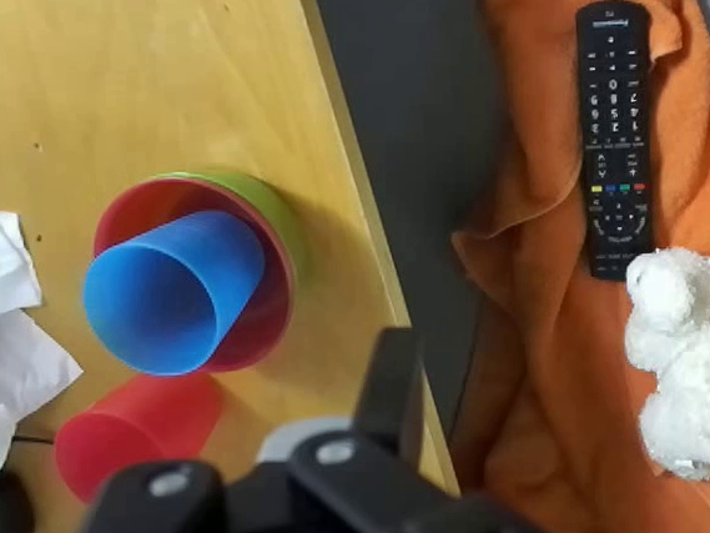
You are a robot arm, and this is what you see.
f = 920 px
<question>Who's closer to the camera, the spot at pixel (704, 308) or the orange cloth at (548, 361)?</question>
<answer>spot at pixel (704, 308)</answer>
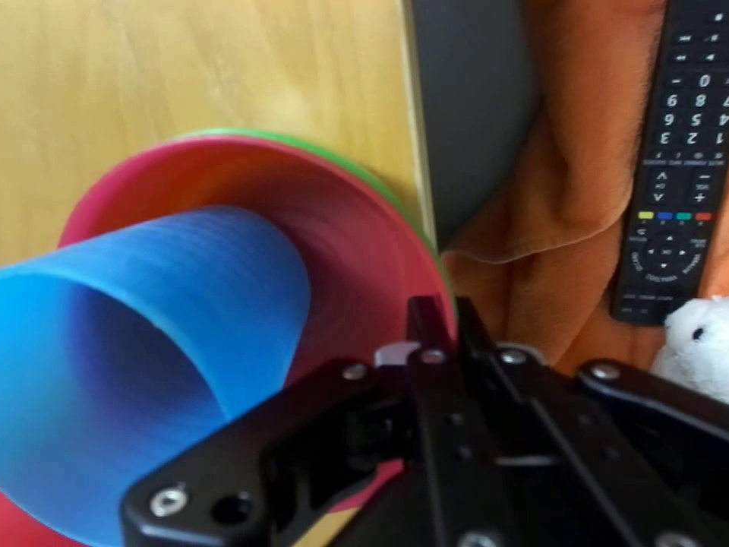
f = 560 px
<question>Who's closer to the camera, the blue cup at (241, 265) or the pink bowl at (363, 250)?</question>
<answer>blue cup</answer>
